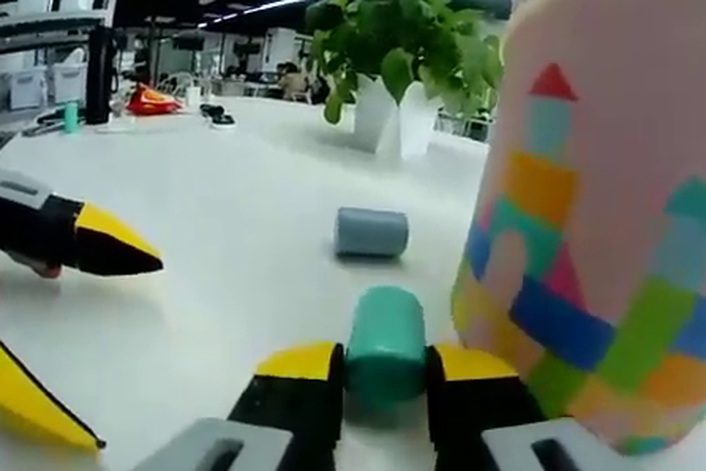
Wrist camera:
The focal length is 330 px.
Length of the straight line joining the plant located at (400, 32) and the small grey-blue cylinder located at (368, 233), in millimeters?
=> about 357 millimeters
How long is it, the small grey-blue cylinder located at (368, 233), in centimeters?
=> about 4.5 centimeters
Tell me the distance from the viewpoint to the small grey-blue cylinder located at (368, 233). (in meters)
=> about 0.203 meters
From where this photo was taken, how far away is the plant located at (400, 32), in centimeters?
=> about 44.1 centimeters
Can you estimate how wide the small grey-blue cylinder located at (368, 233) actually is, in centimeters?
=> about 3.0 centimeters
